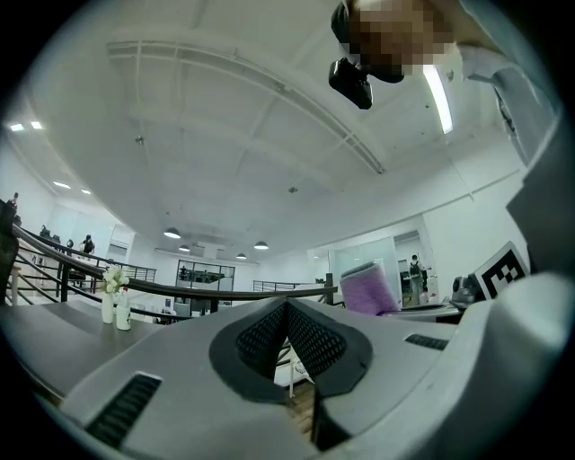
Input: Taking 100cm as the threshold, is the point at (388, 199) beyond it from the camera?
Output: Yes
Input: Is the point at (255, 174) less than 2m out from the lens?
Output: No
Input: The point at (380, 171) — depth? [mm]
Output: 2643mm
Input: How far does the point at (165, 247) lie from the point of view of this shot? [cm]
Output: 528.1cm
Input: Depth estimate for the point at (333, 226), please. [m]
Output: 3.610m
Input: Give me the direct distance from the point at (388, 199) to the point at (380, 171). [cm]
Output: 70.4cm
